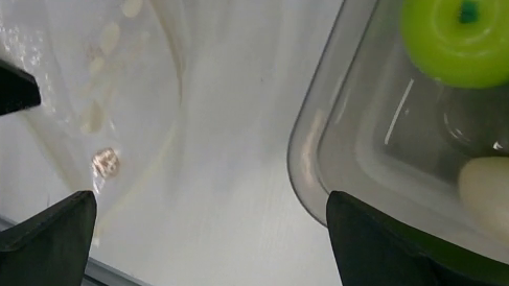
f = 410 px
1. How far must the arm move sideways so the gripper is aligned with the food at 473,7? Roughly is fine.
Right by 0.13 metres
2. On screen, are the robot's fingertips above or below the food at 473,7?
Below
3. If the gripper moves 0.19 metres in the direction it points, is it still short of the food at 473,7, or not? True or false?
False
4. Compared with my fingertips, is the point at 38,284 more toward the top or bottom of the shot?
Bottom
